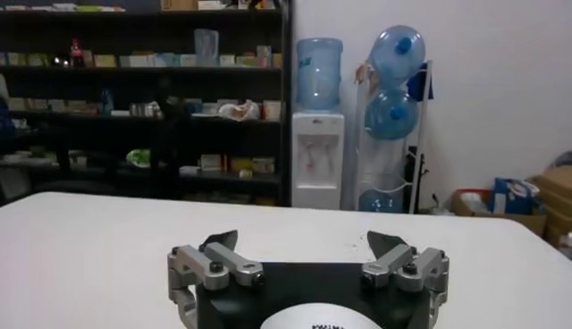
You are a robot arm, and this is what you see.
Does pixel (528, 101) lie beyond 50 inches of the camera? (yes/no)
Yes

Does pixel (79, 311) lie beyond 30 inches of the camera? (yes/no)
No

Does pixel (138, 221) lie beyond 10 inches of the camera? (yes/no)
Yes

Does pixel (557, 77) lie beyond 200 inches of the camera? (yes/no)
No

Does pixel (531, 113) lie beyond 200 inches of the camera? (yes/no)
No

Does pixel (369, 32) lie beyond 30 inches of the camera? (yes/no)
Yes

